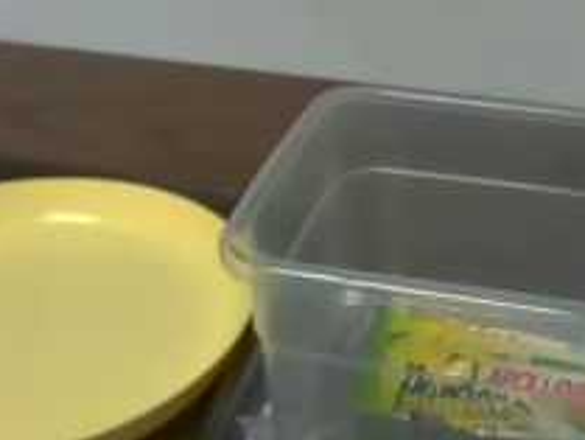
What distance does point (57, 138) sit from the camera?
1.823ft

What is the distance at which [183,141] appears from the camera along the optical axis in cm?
55.1

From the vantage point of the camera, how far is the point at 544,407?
25.8 centimetres

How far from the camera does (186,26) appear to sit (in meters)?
0.647

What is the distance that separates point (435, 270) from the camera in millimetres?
376

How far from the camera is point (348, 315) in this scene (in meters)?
0.258

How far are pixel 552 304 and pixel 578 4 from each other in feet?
1.231

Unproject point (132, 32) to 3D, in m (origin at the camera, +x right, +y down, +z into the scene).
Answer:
(-0.105, -0.130, 0.661)

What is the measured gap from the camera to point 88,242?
442 millimetres

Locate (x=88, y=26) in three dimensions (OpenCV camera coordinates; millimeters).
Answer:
(-136, -134, 669)

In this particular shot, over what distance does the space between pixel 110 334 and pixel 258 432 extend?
91 millimetres

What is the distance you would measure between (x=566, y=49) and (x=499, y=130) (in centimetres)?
26.6

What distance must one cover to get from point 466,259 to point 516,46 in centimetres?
26.1

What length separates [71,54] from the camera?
0.669 metres

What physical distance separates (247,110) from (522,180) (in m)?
0.273

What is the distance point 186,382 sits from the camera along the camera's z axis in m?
0.335

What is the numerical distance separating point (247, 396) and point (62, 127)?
282mm

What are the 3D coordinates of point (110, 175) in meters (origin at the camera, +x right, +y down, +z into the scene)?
(-0.093, -0.024, 0.510)
